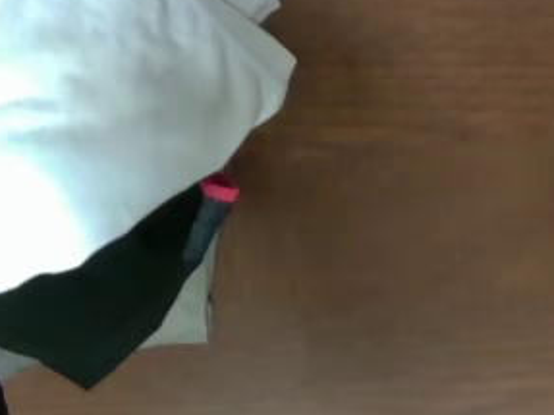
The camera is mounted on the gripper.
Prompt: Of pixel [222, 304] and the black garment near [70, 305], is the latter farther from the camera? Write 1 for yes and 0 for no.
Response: 0

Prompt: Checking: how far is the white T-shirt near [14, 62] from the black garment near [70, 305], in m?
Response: approx. 0.120 metres

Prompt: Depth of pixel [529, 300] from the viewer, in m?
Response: approx. 0.422 metres

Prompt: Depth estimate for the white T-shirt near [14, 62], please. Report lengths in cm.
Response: approx. 28.5 centimetres

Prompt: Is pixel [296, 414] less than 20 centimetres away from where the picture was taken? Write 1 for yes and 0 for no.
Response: 0

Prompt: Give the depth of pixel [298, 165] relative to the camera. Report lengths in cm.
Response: approx. 45.2 centimetres

